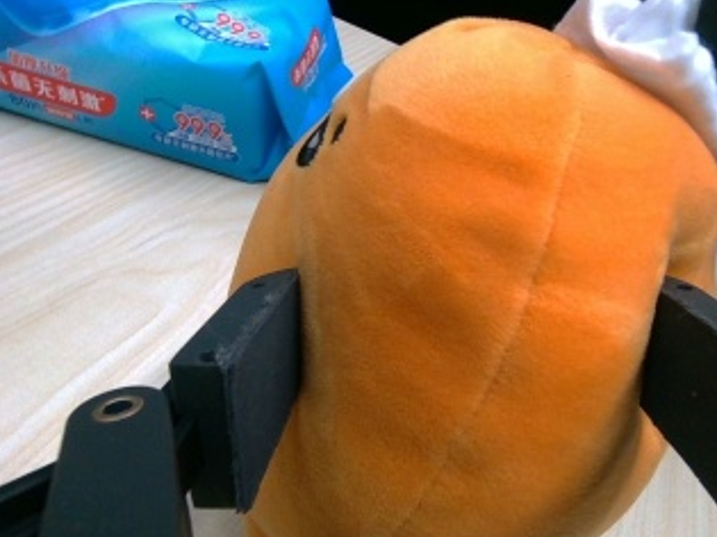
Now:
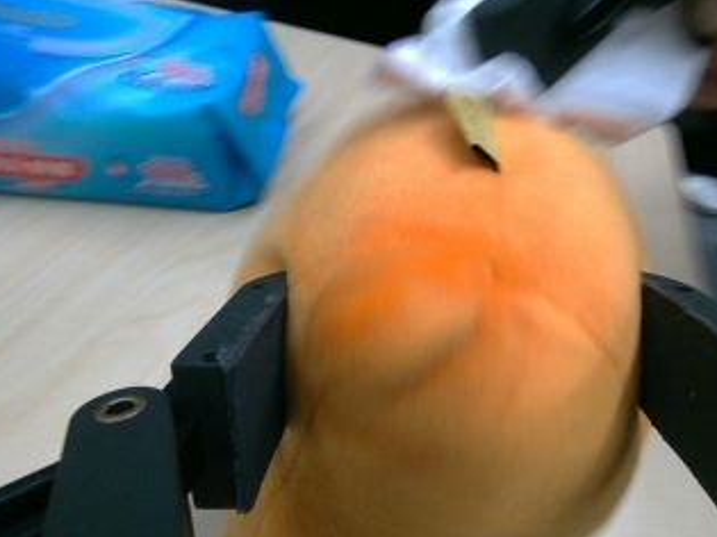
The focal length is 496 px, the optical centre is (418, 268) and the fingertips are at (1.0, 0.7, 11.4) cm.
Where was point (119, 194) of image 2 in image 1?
[146, 140]
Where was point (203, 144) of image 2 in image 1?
[247, 104]
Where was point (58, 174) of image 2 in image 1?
[87, 106]
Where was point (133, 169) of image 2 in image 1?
[166, 116]
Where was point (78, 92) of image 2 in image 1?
[129, 24]
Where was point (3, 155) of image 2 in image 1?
[35, 75]
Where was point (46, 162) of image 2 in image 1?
[77, 91]
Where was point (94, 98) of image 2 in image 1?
[144, 34]
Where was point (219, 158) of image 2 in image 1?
[259, 122]
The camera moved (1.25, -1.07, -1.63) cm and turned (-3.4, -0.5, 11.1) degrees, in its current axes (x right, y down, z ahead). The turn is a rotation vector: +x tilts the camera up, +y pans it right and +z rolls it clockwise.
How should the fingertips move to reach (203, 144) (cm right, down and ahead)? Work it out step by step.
Match in image 1: (247, 104)
Lens distortion: small
With the camera's turn undone = (247, 104) rotated by (3.4, 0.5, -11.1) degrees = (217, 108)
Disparity in y = 108 - 144 = -36 px
Pixels from centre = 108 - 268 = -160 px
Depth = (focal length · move down - pixels from centre · move ahead) / disparity = (496 · (-1.07) - (-160) · (-1.63)) / (-36) = (-530.72 - 260.8) / (-36) = -791.52 / (-36) = 22.0 cm
Right of the camera = (x - centre x) · depth / focal length = (203 - 418) · 22.0 / 496 = -9.5 cm
Down from the camera = (y - centre y) · depth / focal length = (144 - 268) · 22.0 / 496 = -5.5 cm
From the fingertips = (right, down, depth) - fingertips = (-9.5, -5.5, 22.0) - (1.0, 0.7, 11.4) = (-10.5, -6.2, 10.6) cm
Between the fingers? no
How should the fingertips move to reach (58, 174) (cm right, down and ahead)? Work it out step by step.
Match in image 1: (87, 106)
Lens distortion: small
With the camera's turn undone = (87, 106) rotated by (3.4, 0.5, -11.1) degrees = (59, 142)
Disparity in y = 142 - 174 = -32 px
Pixels from centre = 142 - 268 = -126 px
Depth = (focal length · move down - pixels from centre · move ahead) / disparity = (496 · (-1.07) - (-126) · (-1.63)) / (-32) = (-530.72 - 205.38) / (-32) = -736.1 / (-32) = 23.0 cm
Right of the camera ≈ -16.9 cm
Down from the camera ≈ -4.5 cm
From the fingertips = (right, down, depth) - fingertips = (-16.9, -4.5, 23.0) - (1.0, 0.7, 11.4) = (-17.9, -5.2, 11.6) cm
Between the fingers? no
